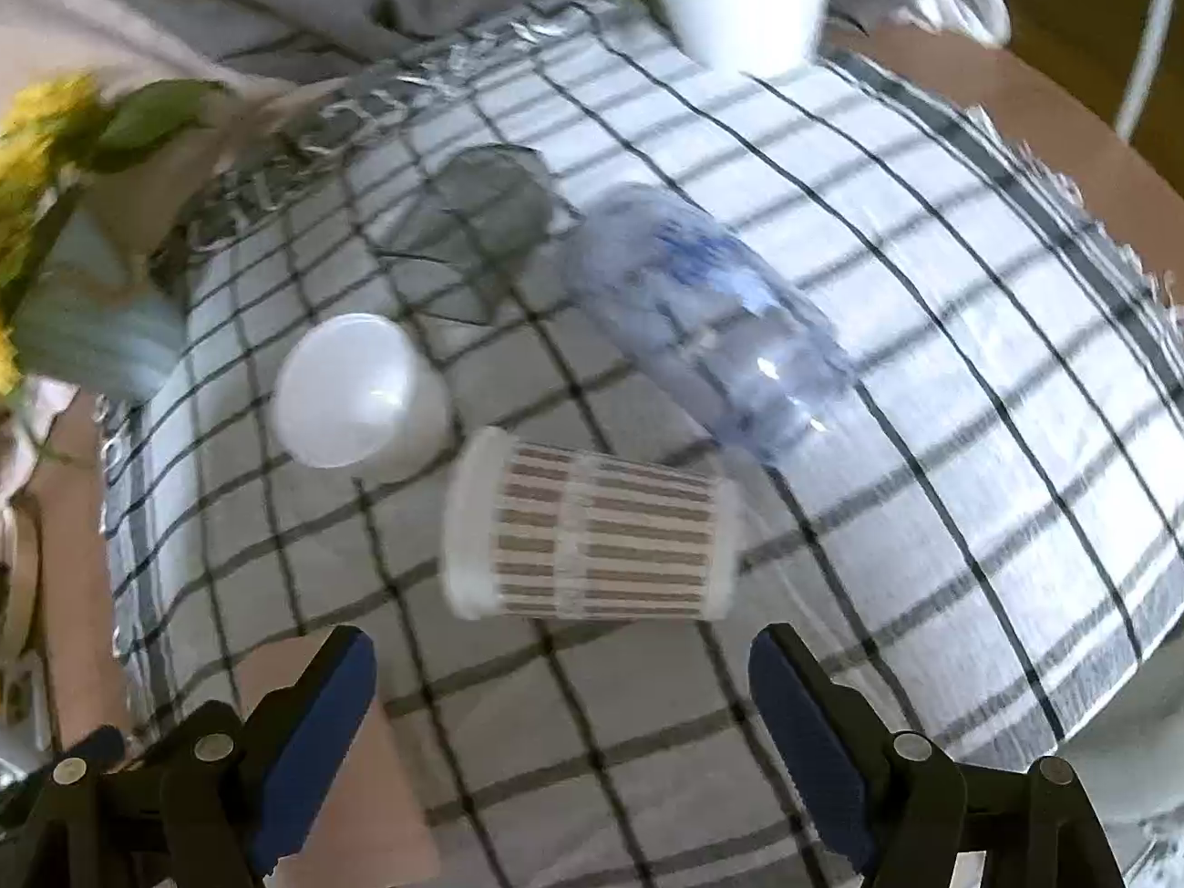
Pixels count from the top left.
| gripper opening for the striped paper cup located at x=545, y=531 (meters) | 0.055 |
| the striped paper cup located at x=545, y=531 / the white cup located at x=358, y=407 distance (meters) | 0.097 |
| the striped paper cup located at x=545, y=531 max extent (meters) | 0.092 |
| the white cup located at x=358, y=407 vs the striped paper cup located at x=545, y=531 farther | white cup |
